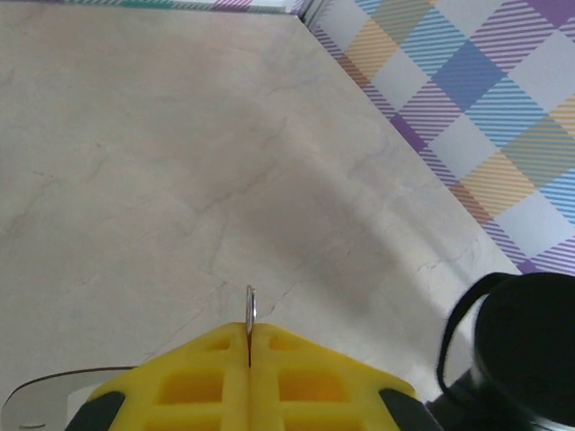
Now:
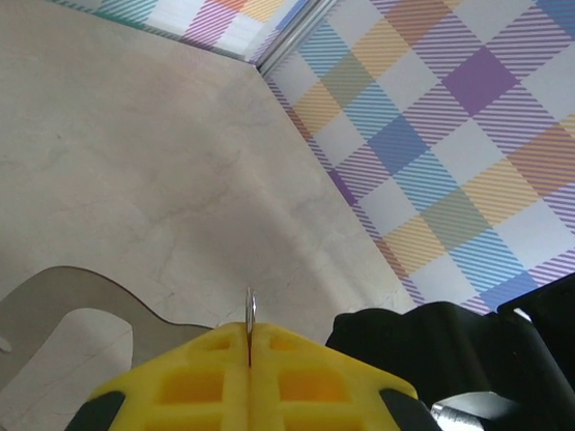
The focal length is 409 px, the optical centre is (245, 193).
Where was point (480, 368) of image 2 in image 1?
moved
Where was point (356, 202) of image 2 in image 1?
[426, 146]
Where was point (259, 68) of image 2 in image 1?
[303, 17]
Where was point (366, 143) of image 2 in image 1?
[430, 80]
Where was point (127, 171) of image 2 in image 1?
[169, 165]
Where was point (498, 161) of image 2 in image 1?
out of view
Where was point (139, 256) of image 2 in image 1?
[188, 250]
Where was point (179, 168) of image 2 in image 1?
[222, 150]
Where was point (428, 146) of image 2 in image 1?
[504, 72]
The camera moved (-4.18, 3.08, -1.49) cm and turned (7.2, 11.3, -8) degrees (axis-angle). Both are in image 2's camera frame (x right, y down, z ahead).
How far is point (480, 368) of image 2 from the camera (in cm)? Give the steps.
Match in image 1: it moved, so can't triangulate
Estimated depth ≈ 14.5 cm
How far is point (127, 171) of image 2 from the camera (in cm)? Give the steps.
Match in image 1: (169, 165)
Lens distortion: small
Without the rotation = (169, 165) rotated by (-7.2, -11.3, 8) degrees = (83, 200)
Parallax in x = 83 - 127 = -44 px
Pixels from centre = 83 - 245 = -162 px
Depth = (focal length * move right - pixels from centre * move ahead) / parallax = (409 * (-4.18) - (-162) * (-1.49)) / (-44) = (-1709.62 - 241.38) / (-44) = -1951 / (-44) = 44.3 cm
